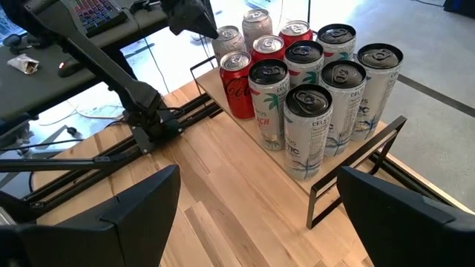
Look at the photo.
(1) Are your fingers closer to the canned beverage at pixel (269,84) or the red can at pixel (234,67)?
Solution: canned beverage
